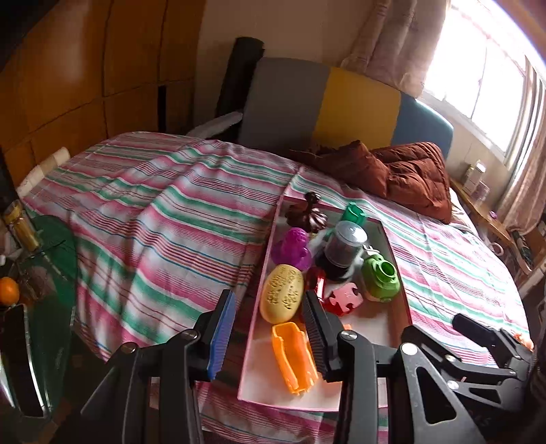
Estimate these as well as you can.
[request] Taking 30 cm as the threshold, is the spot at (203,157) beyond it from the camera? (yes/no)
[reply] yes
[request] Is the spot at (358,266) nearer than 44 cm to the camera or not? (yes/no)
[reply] yes
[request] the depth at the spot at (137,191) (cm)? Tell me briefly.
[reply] The camera sees the spot at (137,191) at a depth of 35.0 cm.
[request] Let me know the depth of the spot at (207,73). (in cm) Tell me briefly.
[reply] The range from the camera to the spot at (207,73) is 104.3 cm.
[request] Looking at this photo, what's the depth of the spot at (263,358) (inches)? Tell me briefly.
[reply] Along the camera's viewing axis, the spot at (263,358) is 7.2 in out.
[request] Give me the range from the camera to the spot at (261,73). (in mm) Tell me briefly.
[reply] The distance from the camera to the spot at (261,73) is 822 mm.
